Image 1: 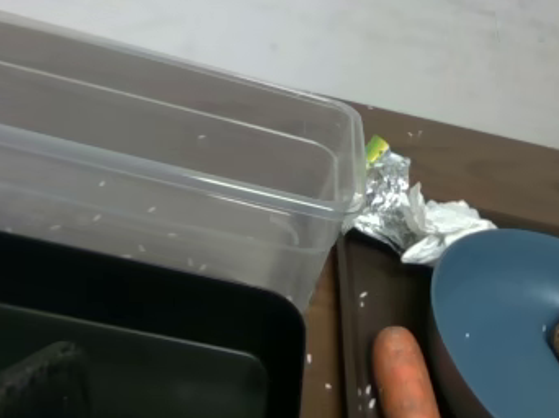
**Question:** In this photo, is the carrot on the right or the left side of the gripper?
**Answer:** Right.

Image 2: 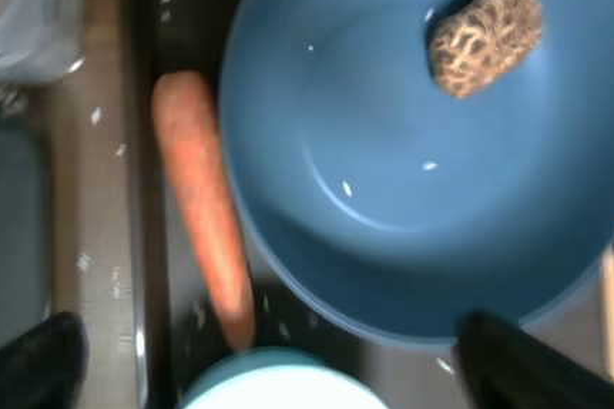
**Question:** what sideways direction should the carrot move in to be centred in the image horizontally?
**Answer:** Right.

